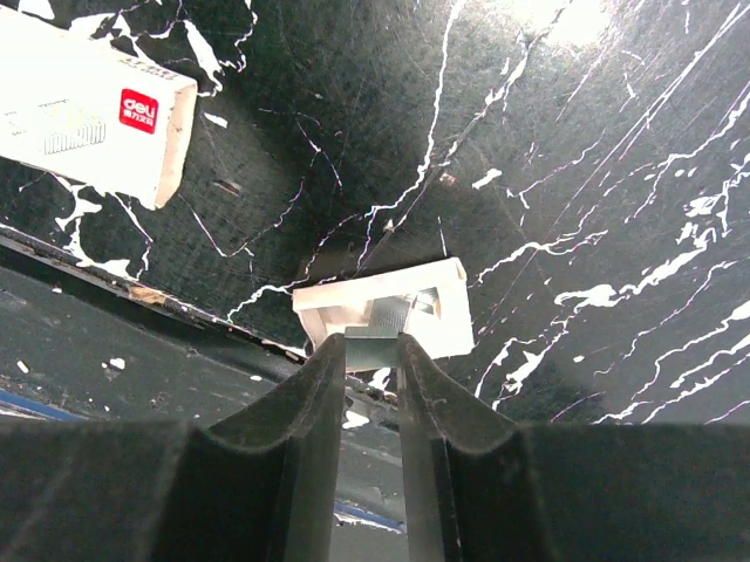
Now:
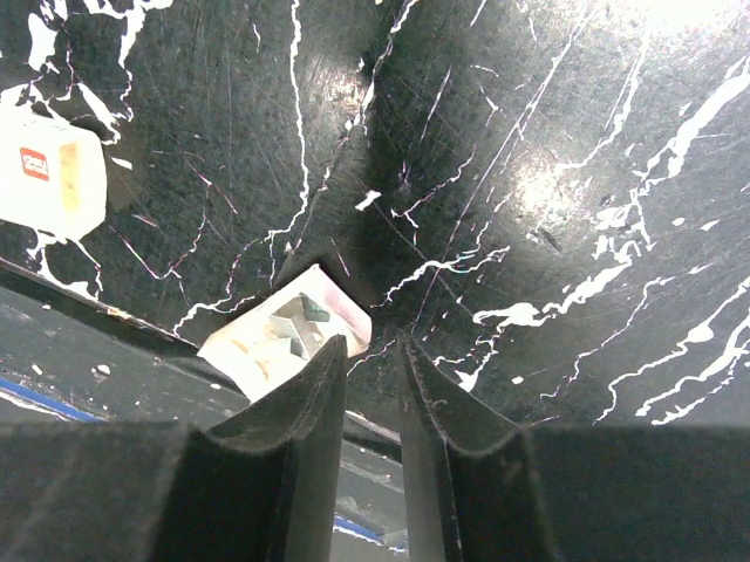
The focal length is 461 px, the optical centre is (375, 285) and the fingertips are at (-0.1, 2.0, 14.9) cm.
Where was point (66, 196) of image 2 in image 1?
[168, 151]
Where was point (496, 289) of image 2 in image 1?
[583, 271]
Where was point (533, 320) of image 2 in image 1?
[609, 300]
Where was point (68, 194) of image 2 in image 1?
[170, 150]
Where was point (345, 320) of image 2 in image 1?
[433, 302]
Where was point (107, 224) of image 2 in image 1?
[178, 190]
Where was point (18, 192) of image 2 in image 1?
[104, 144]
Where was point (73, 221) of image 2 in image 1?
[169, 182]
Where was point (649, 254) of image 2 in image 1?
[723, 240]
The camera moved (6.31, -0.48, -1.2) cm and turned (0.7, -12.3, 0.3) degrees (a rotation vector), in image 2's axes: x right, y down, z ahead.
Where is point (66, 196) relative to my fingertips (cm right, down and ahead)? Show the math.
Match in image 1: (168, 151)
Lens distortion: small
Without the rotation = (168, 151) rotated by (-0.7, 12.3, -0.3) degrees = (278, 167)
Shift in x = 278 - 66 = 212 px
Pixels from centre = 278 - 375 = -97 px
Depth = (focal length * move right - pixels from centre * move ahead) / shift = (461 * 6.31 - (-97) * (-1.2)) / 212 = (2908.91 - 116.4) / 212 = 2792.51 / 212 = 13.2 cm
Right of the camera ~ -9.0 cm
Down from the camera ~ -2.6 cm
From the fingertips = (right, down, depth) - fingertips = (-9.0, -2.6, 13.2) - (-0.1, 2.0, 14.9) = (-8.9, -4.6, -1.7) cm
Is that point where the fingertips would close? no
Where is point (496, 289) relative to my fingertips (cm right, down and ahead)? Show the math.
Match in image 1: (583, 271)
Lens distortion: small
Without the rotation = (583, 271) rotated by (-0.7, 12.3, -0.3) degrees = (717, 274)
Shift in x = 717 - 496 = 221 px
Pixels from centre = 717 - 375 = 342 px
Depth = (focal length * move right - pixels from centre * move ahead) / shift = (461 * 6.31 - 342 * (-1.2)) / 221 = (2908.91 - (-410.4)) / 221 = 3319.31 / 221 = 15.0 cm
Right of the camera = (x - centre x) * depth / focal length = (496 - 375) * 15.0 / 461 = 3.9 cm
Down from the camera = (y - centre y) * depth / focal length = (289 - 285) * 15.0 / 461 = 0.1 cm
From the fingertips = (right, down, depth) - fingertips = (3.9, 0.1, 15.0) - (-0.1, 2.0, 14.9) = (4.0, -1.9, 0.1) cm
Is that point where the fingertips would close? maybe
